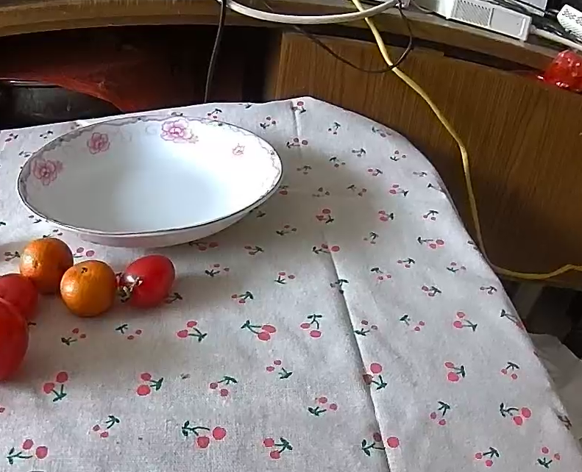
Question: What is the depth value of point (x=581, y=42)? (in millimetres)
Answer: 642 millimetres

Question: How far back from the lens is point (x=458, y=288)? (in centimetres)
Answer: 34.2 centimetres

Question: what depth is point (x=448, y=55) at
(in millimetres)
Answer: 527 millimetres

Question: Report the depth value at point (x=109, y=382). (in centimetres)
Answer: 24.8 centimetres

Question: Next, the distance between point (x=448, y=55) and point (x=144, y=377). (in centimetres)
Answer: 44.1 centimetres

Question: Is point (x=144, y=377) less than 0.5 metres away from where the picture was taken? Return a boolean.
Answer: true

